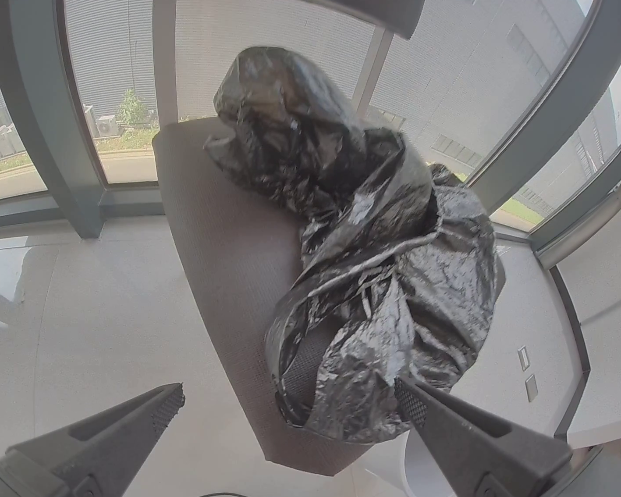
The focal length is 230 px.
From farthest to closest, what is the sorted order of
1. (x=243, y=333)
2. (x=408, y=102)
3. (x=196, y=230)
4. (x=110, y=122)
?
(x=408, y=102)
(x=110, y=122)
(x=196, y=230)
(x=243, y=333)

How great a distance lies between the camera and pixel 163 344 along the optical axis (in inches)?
17.31

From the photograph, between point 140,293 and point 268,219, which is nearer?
point 268,219

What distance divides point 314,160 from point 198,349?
506 millimetres

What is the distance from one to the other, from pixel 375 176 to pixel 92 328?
2.200ft

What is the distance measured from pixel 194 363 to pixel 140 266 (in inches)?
12.29

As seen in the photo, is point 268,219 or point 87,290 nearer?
point 268,219

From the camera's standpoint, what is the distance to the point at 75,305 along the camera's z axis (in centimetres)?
38.6

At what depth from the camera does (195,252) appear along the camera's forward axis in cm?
14.4

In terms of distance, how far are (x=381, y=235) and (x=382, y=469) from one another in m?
0.458

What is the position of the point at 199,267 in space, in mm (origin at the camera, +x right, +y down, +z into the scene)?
(-74, 12, 140)

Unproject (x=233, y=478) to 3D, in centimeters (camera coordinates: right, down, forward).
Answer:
(-15.4, 50.1, 32.6)

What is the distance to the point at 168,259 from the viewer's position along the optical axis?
22.01 inches

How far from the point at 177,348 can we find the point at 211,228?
1.490 ft

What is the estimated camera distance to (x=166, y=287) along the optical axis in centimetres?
51.7

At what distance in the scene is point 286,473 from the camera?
0.368m

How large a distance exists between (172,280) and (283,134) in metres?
0.544

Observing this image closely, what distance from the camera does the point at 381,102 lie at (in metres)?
0.591

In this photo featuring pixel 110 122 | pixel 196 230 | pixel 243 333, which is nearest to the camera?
pixel 243 333

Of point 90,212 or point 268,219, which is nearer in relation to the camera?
point 268,219

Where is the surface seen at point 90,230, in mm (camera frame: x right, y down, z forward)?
(-618, -71, 465)

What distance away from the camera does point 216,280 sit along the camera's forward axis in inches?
5.40

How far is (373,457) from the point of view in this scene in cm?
33.9
